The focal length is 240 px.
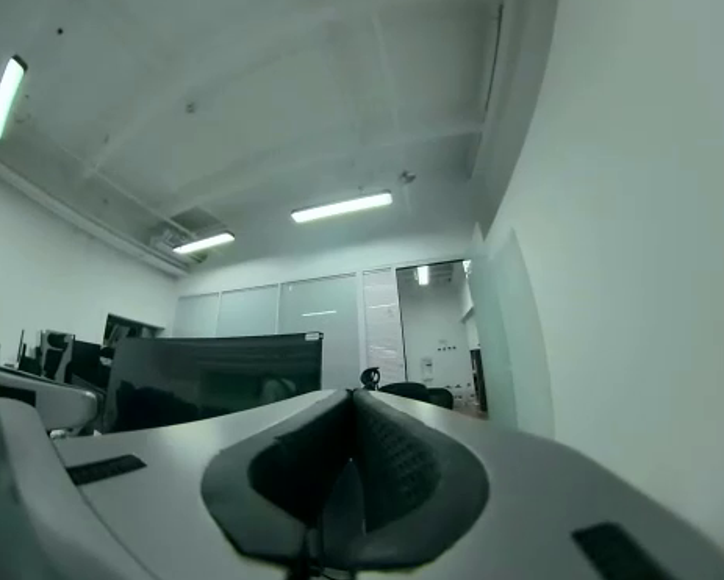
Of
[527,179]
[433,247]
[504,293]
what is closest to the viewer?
[527,179]

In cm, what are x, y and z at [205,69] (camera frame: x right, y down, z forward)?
(-164.2, -230.4, 159.6)

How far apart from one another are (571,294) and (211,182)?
5103mm

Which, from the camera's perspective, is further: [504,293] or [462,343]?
[462,343]

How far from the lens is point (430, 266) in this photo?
3887mm

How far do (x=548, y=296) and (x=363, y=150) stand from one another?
9.700 ft

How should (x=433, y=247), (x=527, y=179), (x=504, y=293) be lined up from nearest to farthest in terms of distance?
(x=527, y=179)
(x=504, y=293)
(x=433, y=247)

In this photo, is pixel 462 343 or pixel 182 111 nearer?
pixel 182 111

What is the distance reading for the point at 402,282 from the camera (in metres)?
4.18

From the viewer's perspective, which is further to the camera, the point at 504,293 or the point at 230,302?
the point at 230,302

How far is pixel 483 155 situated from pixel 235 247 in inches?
203.14

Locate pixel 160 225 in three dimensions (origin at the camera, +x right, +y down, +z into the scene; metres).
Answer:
(-4.619, -1.398, 4.278)

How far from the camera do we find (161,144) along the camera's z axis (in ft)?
8.20

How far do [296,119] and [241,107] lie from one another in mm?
745

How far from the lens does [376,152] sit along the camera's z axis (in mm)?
3371

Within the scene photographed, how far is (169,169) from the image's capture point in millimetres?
2977

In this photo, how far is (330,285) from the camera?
3988 mm

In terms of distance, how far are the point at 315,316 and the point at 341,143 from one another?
2763mm

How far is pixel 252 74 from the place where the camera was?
1.93 m

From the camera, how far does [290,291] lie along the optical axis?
4139 millimetres

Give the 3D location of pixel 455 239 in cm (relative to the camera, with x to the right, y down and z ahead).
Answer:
(154.9, -80.7, 371.6)

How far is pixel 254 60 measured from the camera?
1752 millimetres

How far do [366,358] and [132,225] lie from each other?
222.21 inches
